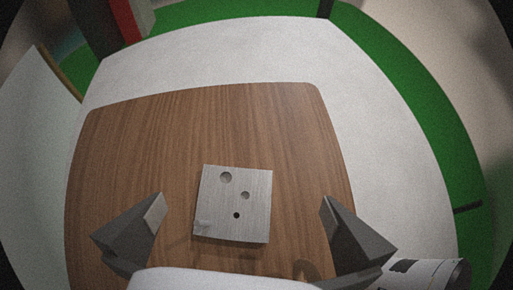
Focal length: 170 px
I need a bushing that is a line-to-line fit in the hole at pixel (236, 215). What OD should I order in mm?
6
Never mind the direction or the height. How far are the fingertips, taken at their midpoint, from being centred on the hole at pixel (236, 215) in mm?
7
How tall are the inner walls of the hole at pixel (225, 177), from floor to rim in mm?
7
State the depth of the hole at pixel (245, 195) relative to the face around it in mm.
6
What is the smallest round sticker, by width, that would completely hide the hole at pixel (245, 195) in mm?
9
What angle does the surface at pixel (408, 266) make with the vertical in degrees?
0
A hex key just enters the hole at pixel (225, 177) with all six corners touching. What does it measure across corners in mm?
13
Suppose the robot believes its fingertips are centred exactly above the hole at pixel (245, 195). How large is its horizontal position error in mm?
16
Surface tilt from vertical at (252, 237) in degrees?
90
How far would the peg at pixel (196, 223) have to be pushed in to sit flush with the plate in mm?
39
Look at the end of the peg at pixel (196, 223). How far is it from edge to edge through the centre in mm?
5
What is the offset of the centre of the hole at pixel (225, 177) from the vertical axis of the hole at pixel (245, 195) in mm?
26
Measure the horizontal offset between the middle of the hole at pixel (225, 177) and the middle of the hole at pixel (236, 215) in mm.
39
